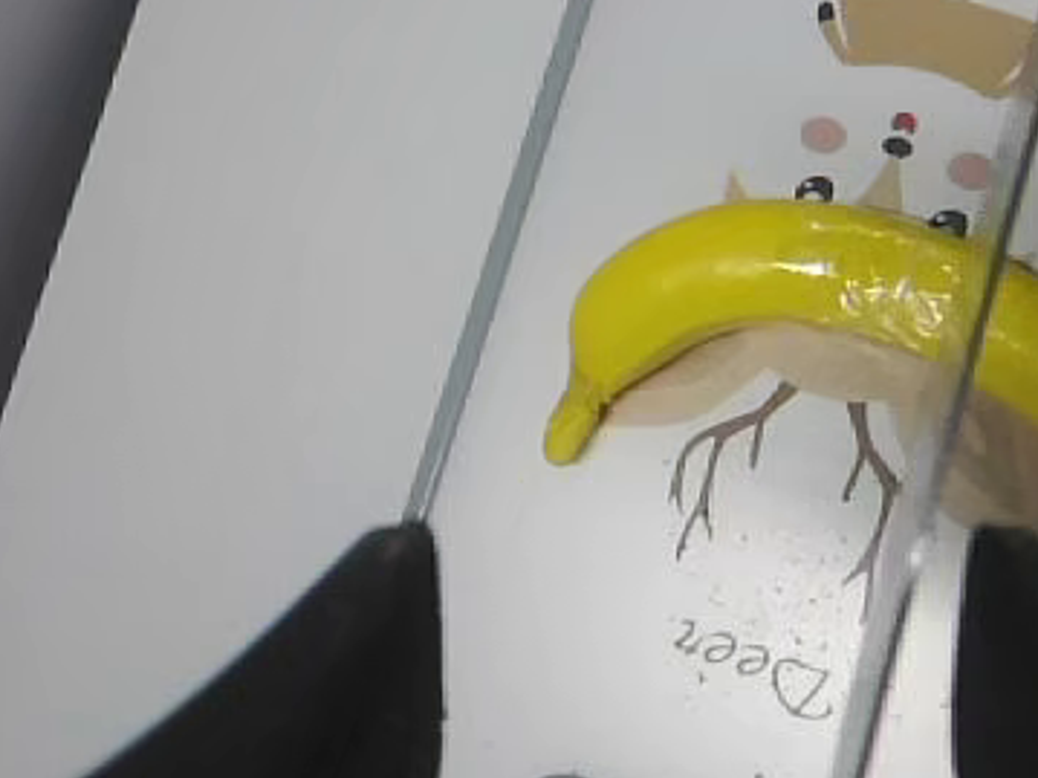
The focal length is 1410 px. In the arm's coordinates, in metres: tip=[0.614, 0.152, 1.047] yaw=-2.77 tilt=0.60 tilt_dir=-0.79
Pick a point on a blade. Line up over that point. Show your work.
Blade: at (889, 571)
Where the gripper would land: (952, 565)
Offset right in the image ≈ -0.017 m
Offset up in the image ≈ -0.002 m
Image right, in the arm's axes = (cos(yaw), sin(yaw)) = (cos(-2.77), sin(-2.77)) = (-0.932, -0.363)
Image up, in the arm's axes = (-sin(yaw), cos(yaw)) = (0.363, -0.932)
Move = offset right × image right + offset up × image up = -0.017 × (-0.932, -0.363) + (-0.002) × (0.363, -0.932) = (0.015, 0.008) m
New position = tip + move = (0.614, 0.152) + (0.015, 0.008) = (0.629, 0.160) m
Distance to move = √(0.015² + 0.008²) = 0.017 m
Already lined up (within 0.02 m)? 0.017 < 0.02, so yes
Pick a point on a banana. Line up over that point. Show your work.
Banana: at (857, 270)
Where the gripper would land: (952, 565)
Offset right in the image ≈ -0.019 m
Offset up in the image ≈ 0.073 m
Image right, in the arm's axes = (cos(yaw), sin(yaw)) = (cos(-2.77), sin(-2.77)) = (-0.932, -0.363)
Image up, in the arm's axes = (-sin(yaw), cos(yaw)) = (0.363, -0.932)
Move = offset right × image right + offset up × image up = -0.019 × (-0.932, -0.363) + 0.073 × (0.363, -0.932) = (0.044, -0.061) m
New position = tip + move = (0.614, 0.152) + (0.044, -0.061) = (0.658, 0.091) m
Distance to move = √(0.044² + (-0.061)²) = 0.075 m
Already lined up (within 0.02 m)? 0.075 ≥ 0.02, so no
